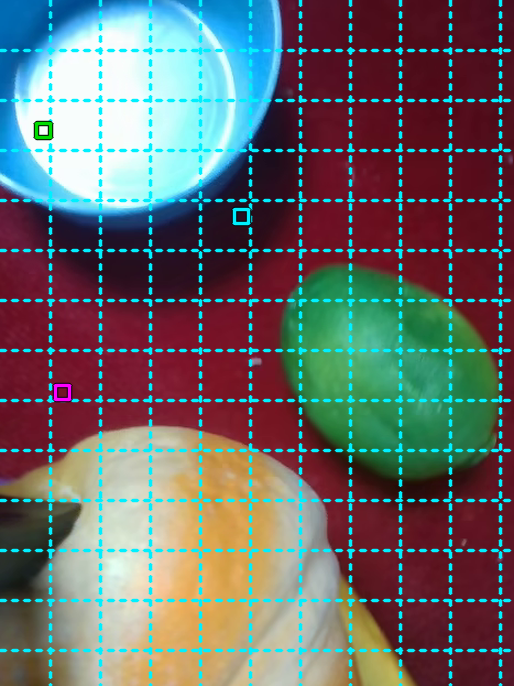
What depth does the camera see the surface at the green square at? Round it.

25 centimetres

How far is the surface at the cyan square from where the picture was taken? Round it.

26 centimetres

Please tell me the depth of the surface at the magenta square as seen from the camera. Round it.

25 centimetres

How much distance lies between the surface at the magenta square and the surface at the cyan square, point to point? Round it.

9 centimetres

